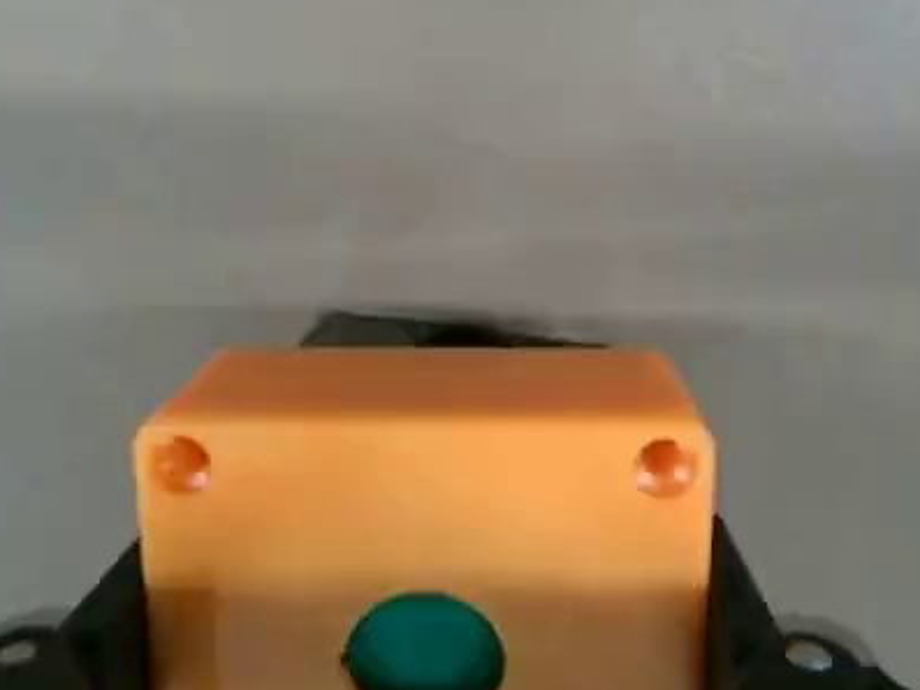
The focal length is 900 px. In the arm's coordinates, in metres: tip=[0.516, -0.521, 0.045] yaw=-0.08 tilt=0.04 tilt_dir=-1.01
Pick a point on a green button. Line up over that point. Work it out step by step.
Green button: at (422, 649)
Spot straight below the gripper: (445, 535)
Offset right in the image ≈ -0.001 m
Offset up in the image ≈ 0.002 m
Image right, in the arm's axes = (cos(yaw), sin(yaw)) = (cos(-0.08), sin(-0.08)) = (0.997, -0.080)
Image up, in the arm's axes = (-sin(yaw), cos(yaw)) = (0.080, 0.997)
Move = offset right × image right + offset up × image up = -0.001 × (0.997, -0.080) + 0.002 × (0.080, 0.997) = (-0.001, 0.002) m
New position = tip + move = (0.516, -0.521) + (-0.001, 0.002) = (0.515, -0.519) m
Length of the move = √((-0.001)² + 0.002²) = 0.002 m
Lined up before moving (within 0.02 m)? 0.002 < 0.02, so yes
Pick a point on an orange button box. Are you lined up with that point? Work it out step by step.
Orange button box: at (422, 510)
Spot straight below the gripper: (445, 535)
Offset right in the image ≈ -0.001 m
Offset up in the image ≈ 0.022 m
Image right, in the arm's axes = (cos(yaw), sin(yaw)) = (cos(-0.08), sin(-0.08)) = (0.997, -0.080)
Image up, in the arm's axes = (-sin(yaw), cos(yaw)) = (0.080, 0.997)
Move = offset right × image right + offset up × image up = -0.001 × (0.997, -0.080) + 0.022 × (0.080, 0.997) = (0.001, 0.022) m
New position = tip + move = (0.516, -0.521) + (0.001, 0.022) = (0.517, -0.499) m
Length of the move = √(0.001² + 0.022²) = 0.022 m
Lined up (within 0.02 m)? 0.022 ≥ 0.02, so no
